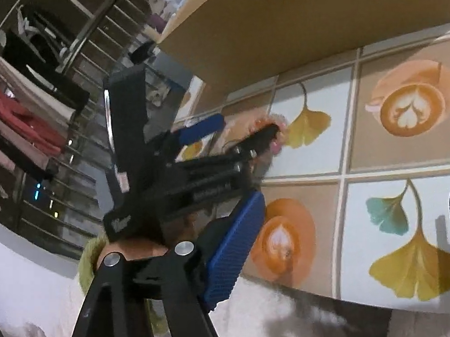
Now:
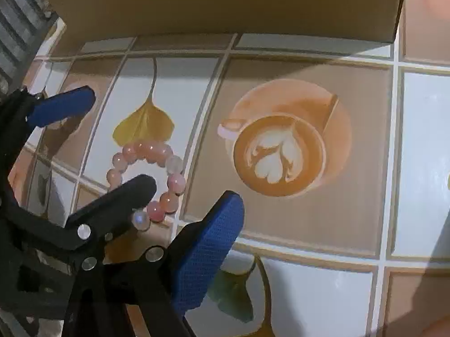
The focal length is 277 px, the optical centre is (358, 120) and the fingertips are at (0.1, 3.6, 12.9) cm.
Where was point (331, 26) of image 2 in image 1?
[422, 20]
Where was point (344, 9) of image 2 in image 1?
[424, 6]
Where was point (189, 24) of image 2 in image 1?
[321, 51]
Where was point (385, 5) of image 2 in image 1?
out of view
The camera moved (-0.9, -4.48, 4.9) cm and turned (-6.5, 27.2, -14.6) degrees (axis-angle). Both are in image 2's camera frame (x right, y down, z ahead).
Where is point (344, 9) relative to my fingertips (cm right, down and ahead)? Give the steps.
Same point in image 1: (424, 6)
Lens distortion: too large to triangulate
Depth ≈ 12.8 cm
Right of the camera ≈ -0.7 cm
Down from the camera ≈ -5.4 cm
From the fingertips = (right, down, depth) - fingertips = (-0.7, -5.4, 12.8) - (0.1, 3.6, 12.9) = (-0.8, -9.0, -0.1) cm
Between the fingers? no
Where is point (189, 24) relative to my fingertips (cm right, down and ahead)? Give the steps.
Same point in image 1: (321, 51)
Lens distortion: too large to triangulate
Depth ≈ 14.3 cm
Right of the camera ≈ -10.6 cm
Down from the camera ≈ -6.0 cm
From the fingertips = (right, down, depth) - fingertips = (-10.6, -6.0, 14.3) - (0.1, 3.6, 12.9) = (-10.7, -9.6, 1.4) cm
Between the fingers? no
